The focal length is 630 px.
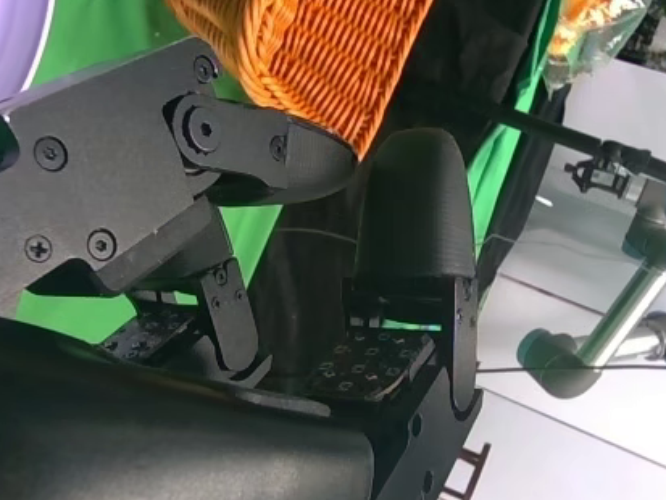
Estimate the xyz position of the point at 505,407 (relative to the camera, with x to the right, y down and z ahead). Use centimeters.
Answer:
(46.4, 42.3, 163.0)

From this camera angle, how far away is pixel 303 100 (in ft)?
1.348

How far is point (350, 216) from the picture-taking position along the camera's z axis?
83.6 centimetres

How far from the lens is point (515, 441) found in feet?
5.292

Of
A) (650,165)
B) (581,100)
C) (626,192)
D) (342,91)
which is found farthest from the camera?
(581,100)

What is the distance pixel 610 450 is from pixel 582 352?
524 mm

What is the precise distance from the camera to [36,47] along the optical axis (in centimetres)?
25.8

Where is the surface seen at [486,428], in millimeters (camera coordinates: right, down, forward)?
(412, 479, 1631)

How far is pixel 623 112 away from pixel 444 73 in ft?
3.302

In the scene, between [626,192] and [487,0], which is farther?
[626,192]

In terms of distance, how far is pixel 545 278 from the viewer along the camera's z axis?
1622 mm

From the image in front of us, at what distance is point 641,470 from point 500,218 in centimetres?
95.3

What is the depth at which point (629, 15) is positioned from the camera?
2.921 ft

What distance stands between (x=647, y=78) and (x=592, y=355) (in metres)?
0.855

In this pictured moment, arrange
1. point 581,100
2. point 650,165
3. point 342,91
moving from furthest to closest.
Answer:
point 581,100, point 650,165, point 342,91

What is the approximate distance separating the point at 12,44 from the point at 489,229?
2.820 ft

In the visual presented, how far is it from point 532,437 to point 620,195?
2.321 ft

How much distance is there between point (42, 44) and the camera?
260mm

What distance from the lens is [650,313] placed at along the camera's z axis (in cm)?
142.4

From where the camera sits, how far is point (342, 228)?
33.04 inches

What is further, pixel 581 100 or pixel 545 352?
pixel 581 100

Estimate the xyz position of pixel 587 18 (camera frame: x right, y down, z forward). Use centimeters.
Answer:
(36.0, -32.7, 87.4)
